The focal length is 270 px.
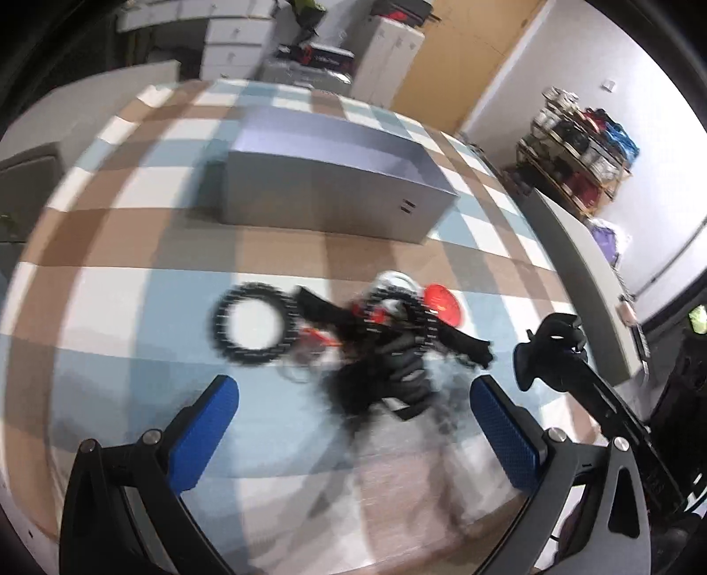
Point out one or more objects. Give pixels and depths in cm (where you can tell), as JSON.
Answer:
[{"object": "open grey box", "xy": [335, 208], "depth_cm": 19.7}, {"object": "black coil ring", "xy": [251, 325]}, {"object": "black clip-like strip", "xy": [464, 345], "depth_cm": 19.0}]

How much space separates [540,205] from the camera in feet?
1.436

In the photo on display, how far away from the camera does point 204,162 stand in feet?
0.704

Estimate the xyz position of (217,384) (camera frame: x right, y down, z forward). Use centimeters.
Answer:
(-5.4, 3.3, 9.4)

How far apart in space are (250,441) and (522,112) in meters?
2.427

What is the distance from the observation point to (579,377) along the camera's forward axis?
0.345 ft

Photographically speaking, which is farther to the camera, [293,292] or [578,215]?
[578,215]

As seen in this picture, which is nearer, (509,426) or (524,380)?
(509,426)

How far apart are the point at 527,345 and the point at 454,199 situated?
0.133 m

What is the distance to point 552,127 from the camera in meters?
0.977

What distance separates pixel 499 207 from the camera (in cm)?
40.4

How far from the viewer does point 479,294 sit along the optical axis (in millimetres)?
249

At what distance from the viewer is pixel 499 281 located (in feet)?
0.908

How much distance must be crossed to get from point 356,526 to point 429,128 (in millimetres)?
680

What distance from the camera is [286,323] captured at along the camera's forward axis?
6.42 inches

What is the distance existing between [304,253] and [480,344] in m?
0.153

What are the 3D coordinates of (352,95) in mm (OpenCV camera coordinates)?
(-9, -1200, 1249)

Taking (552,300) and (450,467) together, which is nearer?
(450,467)
